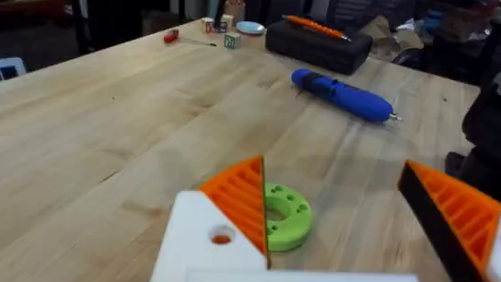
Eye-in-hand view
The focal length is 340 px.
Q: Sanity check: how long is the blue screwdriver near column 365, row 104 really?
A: About 8.6 in.
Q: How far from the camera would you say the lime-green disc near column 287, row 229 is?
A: About 13.7 in.
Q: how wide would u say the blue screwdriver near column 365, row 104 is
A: About 1.7 in.
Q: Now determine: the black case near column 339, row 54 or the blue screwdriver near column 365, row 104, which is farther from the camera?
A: The black case.
